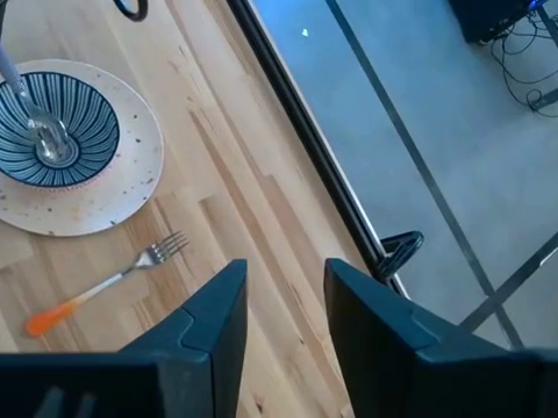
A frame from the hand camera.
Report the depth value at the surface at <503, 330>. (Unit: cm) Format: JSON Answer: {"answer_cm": 222.4}
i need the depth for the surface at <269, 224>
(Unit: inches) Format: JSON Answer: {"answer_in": 19.5}
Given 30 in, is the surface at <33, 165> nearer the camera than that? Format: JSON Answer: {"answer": true}
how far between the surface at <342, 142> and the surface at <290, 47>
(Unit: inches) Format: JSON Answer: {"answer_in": 22.0}
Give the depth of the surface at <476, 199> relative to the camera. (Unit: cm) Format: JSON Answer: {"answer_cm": 237.3}
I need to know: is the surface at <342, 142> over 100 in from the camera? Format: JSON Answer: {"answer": false}
